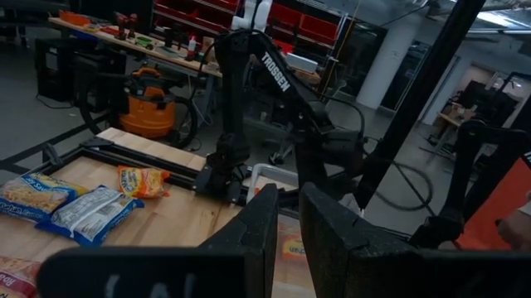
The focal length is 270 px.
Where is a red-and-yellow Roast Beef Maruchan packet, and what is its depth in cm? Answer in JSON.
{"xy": [141, 182], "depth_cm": 62.3}
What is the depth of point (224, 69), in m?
0.62
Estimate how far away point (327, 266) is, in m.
0.07
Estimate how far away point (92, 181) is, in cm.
62.7
